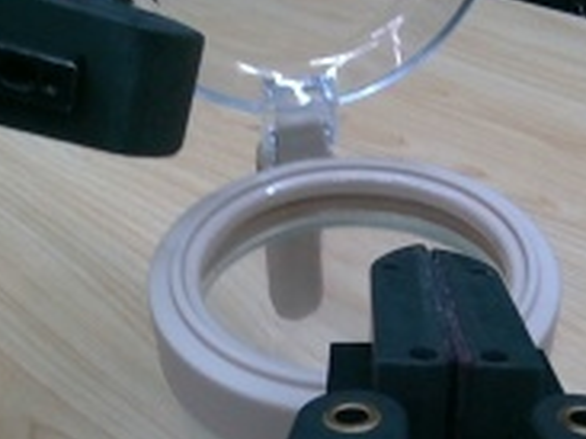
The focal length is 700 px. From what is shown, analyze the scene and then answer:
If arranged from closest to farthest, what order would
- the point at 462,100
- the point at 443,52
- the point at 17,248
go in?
the point at 17,248, the point at 462,100, the point at 443,52

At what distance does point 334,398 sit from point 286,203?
0.300 feet

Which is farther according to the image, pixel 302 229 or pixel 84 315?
pixel 84 315

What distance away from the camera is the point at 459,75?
0.430m

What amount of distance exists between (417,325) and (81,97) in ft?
0.240

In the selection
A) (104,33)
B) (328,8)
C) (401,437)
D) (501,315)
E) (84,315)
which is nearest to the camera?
(401,437)

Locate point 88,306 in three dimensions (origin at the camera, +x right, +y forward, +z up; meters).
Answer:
(-0.077, 0.272, -0.033)

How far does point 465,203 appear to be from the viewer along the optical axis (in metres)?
0.152

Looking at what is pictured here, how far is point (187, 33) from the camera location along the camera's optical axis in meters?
0.128

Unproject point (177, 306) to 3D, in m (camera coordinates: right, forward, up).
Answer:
(-0.020, 0.126, -0.016)

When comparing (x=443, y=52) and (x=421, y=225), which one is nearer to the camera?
(x=421, y=225)

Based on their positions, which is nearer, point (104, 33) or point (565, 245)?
point (104, 33)

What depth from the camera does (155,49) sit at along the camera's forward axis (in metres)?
0.124

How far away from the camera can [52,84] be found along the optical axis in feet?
0.406

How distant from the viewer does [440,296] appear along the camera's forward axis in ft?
0.310

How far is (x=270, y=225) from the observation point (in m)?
0.163

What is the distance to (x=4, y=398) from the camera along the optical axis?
235mm

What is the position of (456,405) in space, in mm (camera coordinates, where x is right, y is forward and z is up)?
(19, 78, -22)

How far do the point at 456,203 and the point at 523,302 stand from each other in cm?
5.1

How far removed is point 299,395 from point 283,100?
0.269 ft

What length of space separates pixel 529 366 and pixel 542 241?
0.068 m

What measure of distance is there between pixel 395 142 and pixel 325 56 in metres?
0.209

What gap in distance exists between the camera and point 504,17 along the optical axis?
0.507m
